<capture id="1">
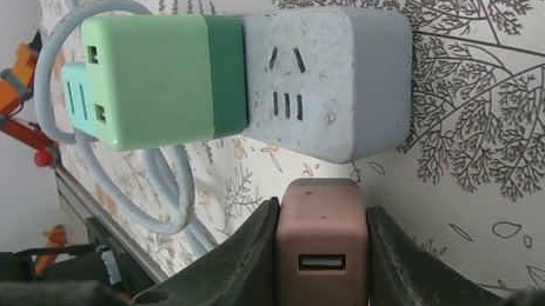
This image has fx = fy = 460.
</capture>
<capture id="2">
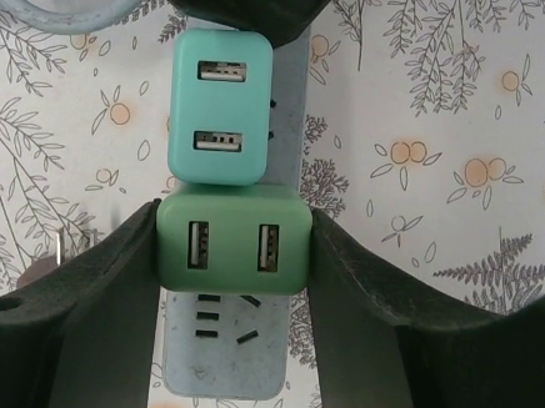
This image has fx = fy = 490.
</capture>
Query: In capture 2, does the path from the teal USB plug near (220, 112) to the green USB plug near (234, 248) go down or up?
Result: Down.
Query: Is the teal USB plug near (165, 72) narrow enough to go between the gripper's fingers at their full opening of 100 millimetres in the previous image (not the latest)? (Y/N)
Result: Y.
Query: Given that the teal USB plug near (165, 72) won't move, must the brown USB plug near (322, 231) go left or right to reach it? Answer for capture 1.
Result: Left.
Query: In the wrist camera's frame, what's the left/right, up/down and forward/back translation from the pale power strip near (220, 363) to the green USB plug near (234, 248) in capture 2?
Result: Right by 5 millimetres, up by 49 millimetres and back by 46 millimetres.
